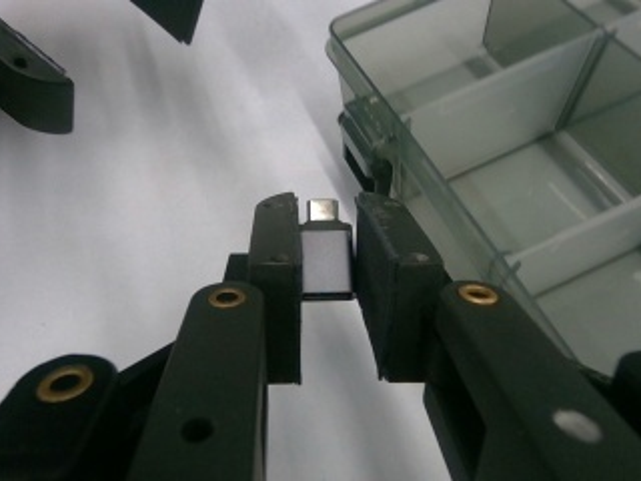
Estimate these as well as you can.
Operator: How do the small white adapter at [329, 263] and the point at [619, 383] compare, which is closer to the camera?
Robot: the point at [619, 383]
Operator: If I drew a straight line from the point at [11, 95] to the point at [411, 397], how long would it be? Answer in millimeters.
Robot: 134 millimeters
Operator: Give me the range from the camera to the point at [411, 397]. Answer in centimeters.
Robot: 12.6 centimeters
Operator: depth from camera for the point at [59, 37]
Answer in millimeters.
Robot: 239 millimeters
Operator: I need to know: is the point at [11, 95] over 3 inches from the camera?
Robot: yep
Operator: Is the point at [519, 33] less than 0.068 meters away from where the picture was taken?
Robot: nope
